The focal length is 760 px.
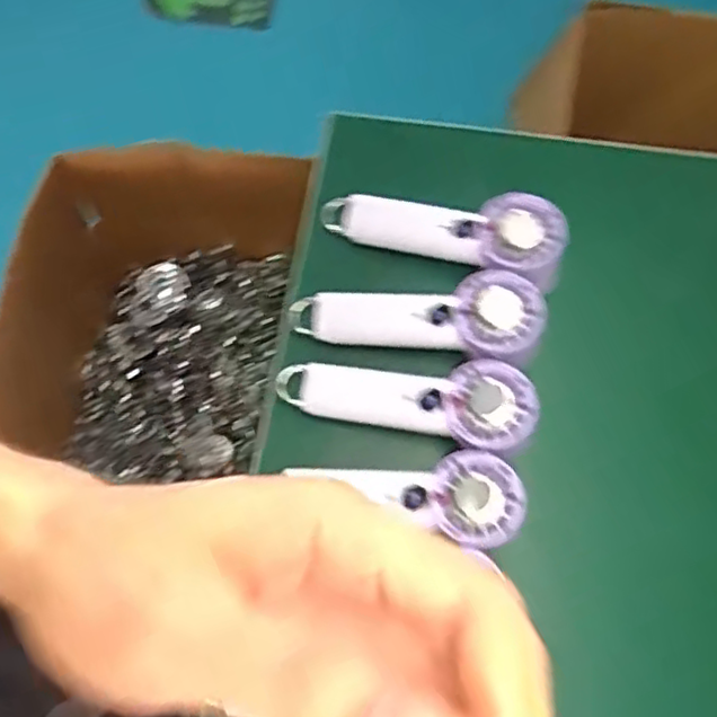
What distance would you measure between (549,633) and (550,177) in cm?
48.3

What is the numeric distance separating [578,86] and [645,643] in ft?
2.863

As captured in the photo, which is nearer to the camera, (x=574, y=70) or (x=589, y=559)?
(x=589, y=559)

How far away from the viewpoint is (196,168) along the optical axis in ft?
3.707

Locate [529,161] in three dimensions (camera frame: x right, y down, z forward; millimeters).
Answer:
(160, -184, 712)

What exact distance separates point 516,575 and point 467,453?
36.3 cm

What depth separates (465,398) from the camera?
1.859ft

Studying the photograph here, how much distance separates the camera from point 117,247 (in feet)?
4.247

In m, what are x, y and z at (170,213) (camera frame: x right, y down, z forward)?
(-0.305, -0.235, 1.235)

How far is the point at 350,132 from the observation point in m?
0.710

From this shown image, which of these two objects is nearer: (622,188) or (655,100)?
(622,188)

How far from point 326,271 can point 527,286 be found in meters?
0.176

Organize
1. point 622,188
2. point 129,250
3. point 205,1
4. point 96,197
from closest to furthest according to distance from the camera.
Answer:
point 622,188, point 96,197, point 129,250, point 205,1

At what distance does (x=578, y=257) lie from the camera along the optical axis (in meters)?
0.755

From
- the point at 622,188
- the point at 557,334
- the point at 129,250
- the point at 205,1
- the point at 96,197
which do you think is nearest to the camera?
the point at 622,188

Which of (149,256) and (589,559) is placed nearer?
(589,559)

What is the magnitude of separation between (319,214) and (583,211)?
0.844 feet

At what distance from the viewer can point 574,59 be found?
117.1cm

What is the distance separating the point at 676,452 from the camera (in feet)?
2.680

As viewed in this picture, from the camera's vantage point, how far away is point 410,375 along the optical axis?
594 millimetres

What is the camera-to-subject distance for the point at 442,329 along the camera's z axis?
59.8 cm

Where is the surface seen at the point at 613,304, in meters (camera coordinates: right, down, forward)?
(0.258, -0.054, 0.770)

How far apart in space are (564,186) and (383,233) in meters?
0.192
